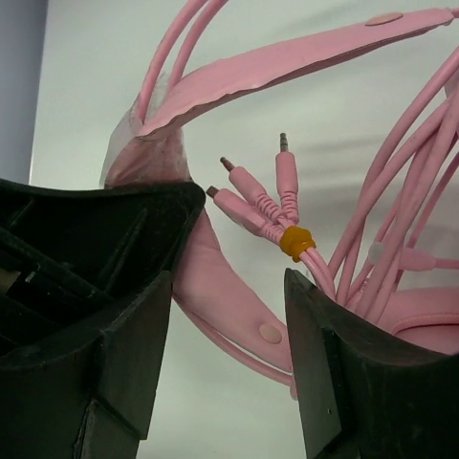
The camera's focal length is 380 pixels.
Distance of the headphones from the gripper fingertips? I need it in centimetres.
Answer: approx. 5.9 centimetres
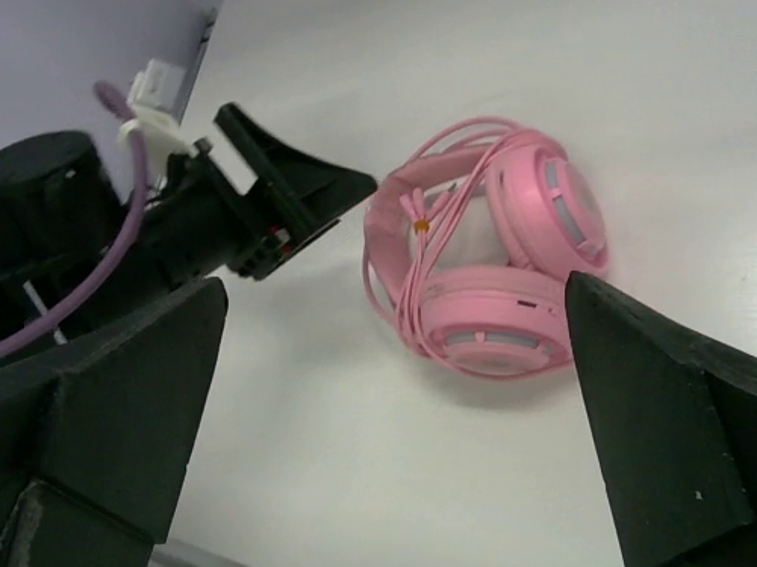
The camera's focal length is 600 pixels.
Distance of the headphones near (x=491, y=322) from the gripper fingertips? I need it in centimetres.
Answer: approx. 20.1 centimetres
